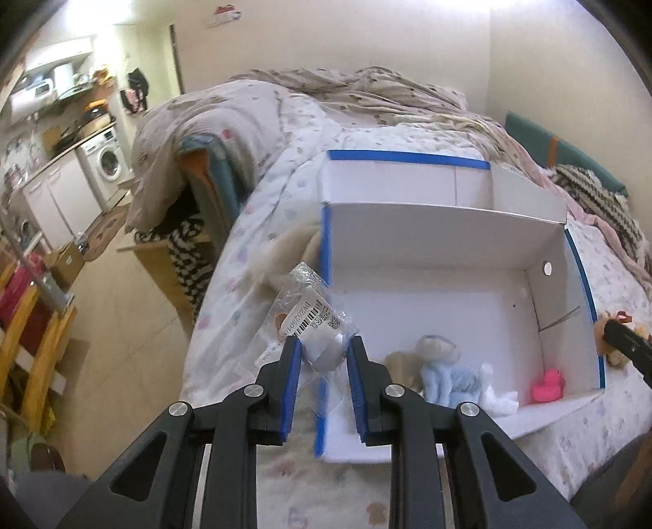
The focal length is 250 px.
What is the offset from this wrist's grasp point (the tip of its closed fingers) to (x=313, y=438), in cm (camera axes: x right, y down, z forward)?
(-1.0, 14.4, 10.7)

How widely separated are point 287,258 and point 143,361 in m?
0.93

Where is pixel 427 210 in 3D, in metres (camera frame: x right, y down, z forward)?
(0.108, -0.069, 0.238)

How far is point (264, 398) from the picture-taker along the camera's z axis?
0.07 meters

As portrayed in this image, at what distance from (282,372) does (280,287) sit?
0.25m

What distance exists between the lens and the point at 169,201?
0.52m

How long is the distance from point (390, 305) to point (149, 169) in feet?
2.04

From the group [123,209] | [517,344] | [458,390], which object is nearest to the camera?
[458,390]

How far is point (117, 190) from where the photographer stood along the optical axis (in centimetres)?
189.2

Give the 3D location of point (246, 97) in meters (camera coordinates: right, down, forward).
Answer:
(-0.259, -0.609, 0.662)

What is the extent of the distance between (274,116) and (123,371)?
120.8 centimetres

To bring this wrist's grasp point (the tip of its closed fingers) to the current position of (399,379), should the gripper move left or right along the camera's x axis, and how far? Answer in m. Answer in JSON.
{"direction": "right", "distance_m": 0.082}

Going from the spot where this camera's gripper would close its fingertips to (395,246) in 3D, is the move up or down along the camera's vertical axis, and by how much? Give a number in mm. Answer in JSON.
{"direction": "up", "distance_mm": 72}

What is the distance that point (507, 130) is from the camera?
41.13 inches

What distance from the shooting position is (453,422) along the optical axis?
64 millimetres

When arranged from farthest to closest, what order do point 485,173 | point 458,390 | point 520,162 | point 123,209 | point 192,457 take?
point 123,209, point 520,162, point 485,173, point 458,390, point 192,457

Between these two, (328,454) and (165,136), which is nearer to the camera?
(328,454)

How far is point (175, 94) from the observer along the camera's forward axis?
241.1 cm

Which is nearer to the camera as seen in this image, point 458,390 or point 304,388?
point 304,388

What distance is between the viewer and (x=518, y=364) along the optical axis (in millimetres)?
258

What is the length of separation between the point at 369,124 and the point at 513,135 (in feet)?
3.04

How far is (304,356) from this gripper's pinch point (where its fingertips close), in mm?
13

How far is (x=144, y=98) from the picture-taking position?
6.138 ft

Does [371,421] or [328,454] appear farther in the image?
[328,454]

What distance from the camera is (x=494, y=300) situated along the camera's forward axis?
306 millimetres

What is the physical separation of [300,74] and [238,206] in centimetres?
114.4

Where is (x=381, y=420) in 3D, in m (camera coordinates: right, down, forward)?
(0.018, 0.046, 0.069)
